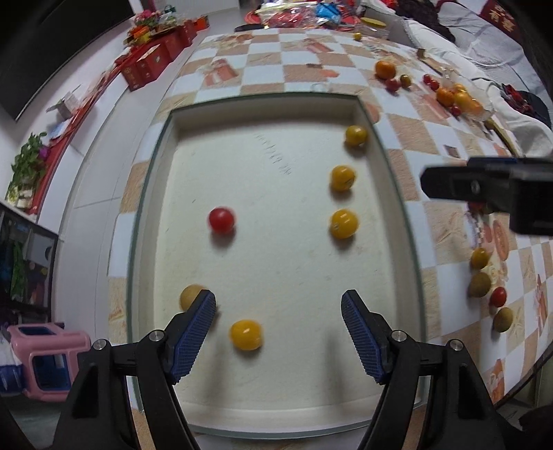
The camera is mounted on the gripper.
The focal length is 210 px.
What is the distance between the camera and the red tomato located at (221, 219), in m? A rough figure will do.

0.15 m

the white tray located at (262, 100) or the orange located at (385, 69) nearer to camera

the white tray

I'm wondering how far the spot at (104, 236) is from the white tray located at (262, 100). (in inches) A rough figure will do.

41 in

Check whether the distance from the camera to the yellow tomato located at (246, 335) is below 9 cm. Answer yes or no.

no

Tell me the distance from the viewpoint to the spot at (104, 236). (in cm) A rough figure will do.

80 cm

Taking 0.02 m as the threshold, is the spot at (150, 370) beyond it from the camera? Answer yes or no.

yes

